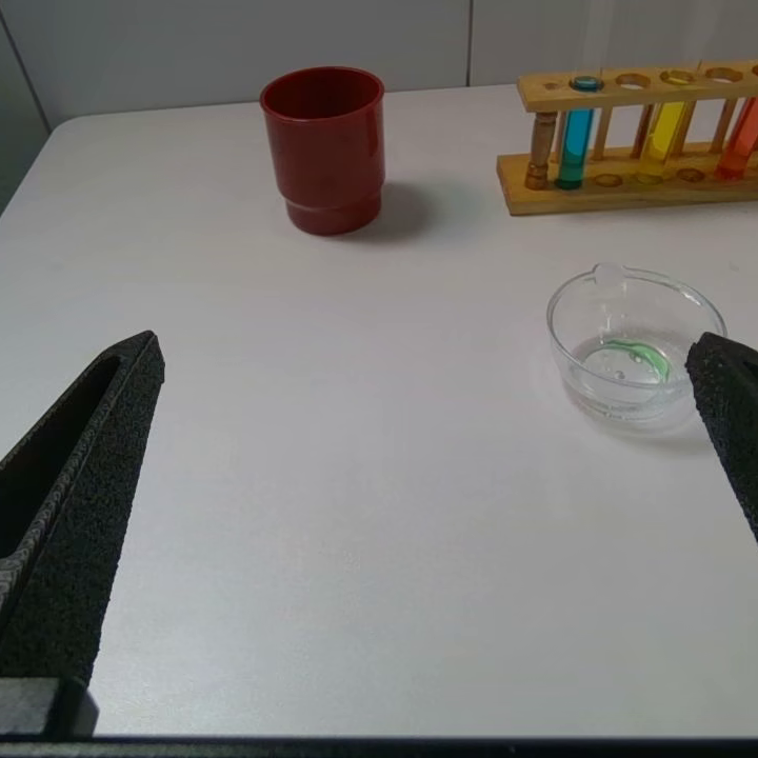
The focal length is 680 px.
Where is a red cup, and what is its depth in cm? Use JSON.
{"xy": [322, 101], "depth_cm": 48.4}
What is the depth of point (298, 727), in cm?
26.6
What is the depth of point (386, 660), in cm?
28.2
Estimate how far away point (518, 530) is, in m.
0.318
